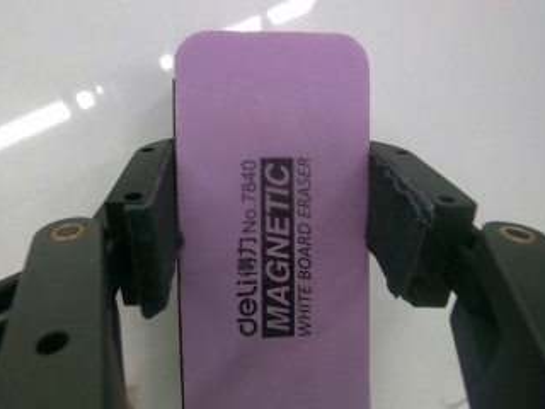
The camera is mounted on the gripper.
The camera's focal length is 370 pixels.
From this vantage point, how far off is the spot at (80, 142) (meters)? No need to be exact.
Approximately 0.15 m.
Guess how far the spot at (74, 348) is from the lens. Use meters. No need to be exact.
Roughly 0.05 m from the viewpoint.
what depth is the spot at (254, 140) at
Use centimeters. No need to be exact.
It's 10 cm away.
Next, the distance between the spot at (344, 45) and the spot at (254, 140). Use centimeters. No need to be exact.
4 cm
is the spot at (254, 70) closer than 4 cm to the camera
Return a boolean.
false
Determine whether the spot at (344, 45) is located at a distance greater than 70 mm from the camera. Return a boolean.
true
